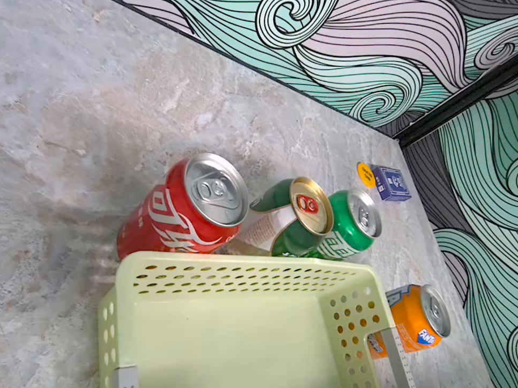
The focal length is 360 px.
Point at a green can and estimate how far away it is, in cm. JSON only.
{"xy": [354, 234], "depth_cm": 35.7}
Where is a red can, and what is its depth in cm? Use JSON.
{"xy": [194, 209], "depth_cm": 23.6}
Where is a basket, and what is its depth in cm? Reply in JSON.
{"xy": [233, 338], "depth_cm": 34.4}
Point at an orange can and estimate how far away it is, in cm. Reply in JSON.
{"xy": [418, 305], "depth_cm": 37.2}
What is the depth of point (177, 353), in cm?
30.3
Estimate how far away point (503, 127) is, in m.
0.74
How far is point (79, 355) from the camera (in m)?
0.26
